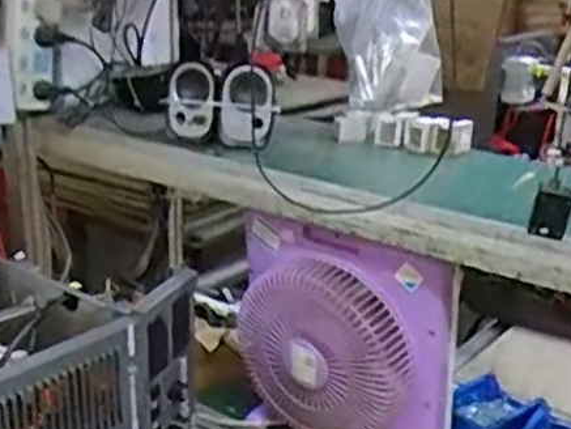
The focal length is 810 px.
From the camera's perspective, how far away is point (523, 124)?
1.460 m

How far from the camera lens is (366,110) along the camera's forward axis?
1209 mm

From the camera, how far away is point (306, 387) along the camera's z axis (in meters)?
1.056

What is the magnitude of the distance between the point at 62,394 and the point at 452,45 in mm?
875

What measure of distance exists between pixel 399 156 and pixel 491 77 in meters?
0.362

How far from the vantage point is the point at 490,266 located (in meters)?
0.885

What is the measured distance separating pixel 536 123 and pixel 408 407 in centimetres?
65.1

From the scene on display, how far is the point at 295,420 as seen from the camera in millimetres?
1137

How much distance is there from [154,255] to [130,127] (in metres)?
0.323

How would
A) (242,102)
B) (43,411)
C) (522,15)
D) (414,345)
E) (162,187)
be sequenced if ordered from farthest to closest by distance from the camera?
(162,187) → (522,15) → (242,102) → (414,345) → (43,411)

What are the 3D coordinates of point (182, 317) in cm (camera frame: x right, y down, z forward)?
(-12.9, 12.8, 100.8)

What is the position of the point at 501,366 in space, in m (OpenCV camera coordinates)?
(0.365, 0.258, 1.370)

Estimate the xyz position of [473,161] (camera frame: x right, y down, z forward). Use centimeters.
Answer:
(25.6, -7.2, 110.6)

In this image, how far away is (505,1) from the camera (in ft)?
4.517

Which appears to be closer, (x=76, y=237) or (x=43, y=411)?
(x=43, y=411)

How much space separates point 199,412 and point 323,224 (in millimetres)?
354

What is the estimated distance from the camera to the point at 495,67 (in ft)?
4.650

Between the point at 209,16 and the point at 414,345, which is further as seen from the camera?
the point at 209,16

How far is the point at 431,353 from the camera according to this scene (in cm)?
100.2

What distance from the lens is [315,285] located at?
104.8 cm

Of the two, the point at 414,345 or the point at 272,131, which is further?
the point at 272,131

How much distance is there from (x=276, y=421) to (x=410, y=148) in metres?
0.441

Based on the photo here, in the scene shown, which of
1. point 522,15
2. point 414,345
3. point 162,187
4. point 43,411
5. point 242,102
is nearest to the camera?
point 43,411
